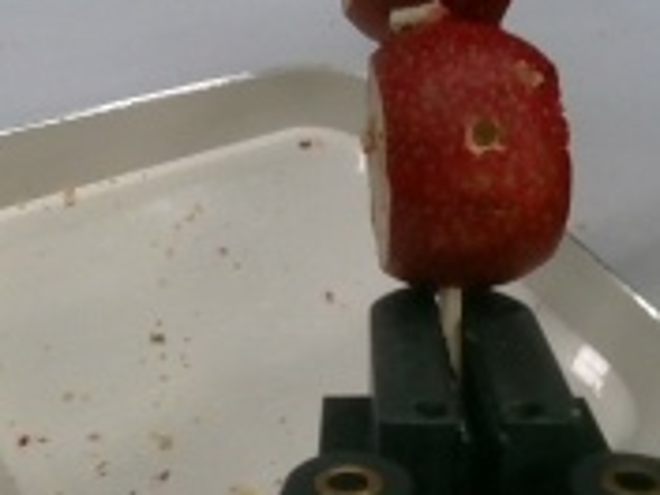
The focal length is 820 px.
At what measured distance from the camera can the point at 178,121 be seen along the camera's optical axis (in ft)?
0.732

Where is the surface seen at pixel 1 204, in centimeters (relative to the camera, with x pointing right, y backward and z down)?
(-7.9, -20.0, -1.0)

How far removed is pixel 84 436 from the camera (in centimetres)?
16.0

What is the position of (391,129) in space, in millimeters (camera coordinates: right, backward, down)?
(6, -82, -12)

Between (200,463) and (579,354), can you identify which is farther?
(579,354)

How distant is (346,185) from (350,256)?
0.097 feet

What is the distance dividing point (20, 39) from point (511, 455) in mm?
233

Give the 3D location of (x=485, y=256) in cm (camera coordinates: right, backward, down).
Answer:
(1.6, -8.2, 0.1)

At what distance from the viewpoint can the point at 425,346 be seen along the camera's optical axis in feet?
0.270

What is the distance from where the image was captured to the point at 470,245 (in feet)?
0.268

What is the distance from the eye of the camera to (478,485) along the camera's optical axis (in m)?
0.075

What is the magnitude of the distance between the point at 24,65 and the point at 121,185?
0.206 feet

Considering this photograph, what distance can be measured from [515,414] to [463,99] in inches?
1.18

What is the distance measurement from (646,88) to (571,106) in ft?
0.148

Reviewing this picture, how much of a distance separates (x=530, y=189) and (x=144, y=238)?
0.460 feet

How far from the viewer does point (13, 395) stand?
0.537ft

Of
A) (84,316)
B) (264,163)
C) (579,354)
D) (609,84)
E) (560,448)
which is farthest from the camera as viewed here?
(609,84)

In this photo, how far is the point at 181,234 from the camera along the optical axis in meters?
0.206

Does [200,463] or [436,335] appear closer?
[436,335]

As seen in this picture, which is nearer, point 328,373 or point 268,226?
point 328,373

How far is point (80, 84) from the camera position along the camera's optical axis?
248 millimetres

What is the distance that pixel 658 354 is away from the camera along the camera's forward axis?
0.192 m

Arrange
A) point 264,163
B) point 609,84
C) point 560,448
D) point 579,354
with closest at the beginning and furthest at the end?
point 560,448 → point 579,354 → point 264,163 → point 609,84
